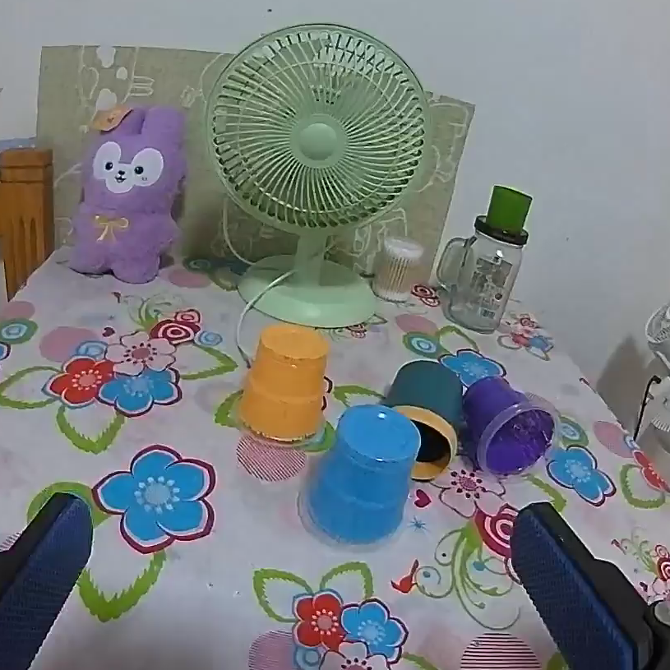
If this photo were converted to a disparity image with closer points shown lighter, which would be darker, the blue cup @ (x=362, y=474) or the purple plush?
The purple plush
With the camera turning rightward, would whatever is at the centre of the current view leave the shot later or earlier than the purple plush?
Later
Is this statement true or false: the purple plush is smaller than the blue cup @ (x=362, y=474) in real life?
False
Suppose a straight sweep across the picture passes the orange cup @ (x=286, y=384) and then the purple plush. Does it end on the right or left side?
Left
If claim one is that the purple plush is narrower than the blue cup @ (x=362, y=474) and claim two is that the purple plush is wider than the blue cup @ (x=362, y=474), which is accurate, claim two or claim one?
Claim two
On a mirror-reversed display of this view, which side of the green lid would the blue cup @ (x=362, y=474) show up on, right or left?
Right
